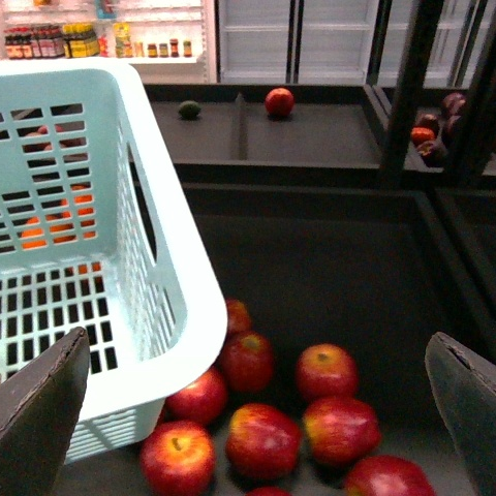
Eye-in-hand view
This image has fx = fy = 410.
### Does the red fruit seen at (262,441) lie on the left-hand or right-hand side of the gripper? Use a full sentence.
From the hand's current position, the red fruit seen at (262,441) is to the right.

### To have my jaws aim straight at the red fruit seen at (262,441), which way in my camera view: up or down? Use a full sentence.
For the jaws to point directly at the red fruit seen at (262,441), the camera frame direction is down.

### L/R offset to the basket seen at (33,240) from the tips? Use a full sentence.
Laterally, the basket seen at (33,240) lies away from the gripper tips by 7.6 inches to the left.

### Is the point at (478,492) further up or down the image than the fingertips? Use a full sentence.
In the image, the point at (478,492) appears further down.

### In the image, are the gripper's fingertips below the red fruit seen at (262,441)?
No.

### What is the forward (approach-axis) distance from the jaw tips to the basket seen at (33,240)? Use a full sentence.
Looking down the gripper's axis, the fingertips are behind the basket seen at (33,240) by 10.8 inches.

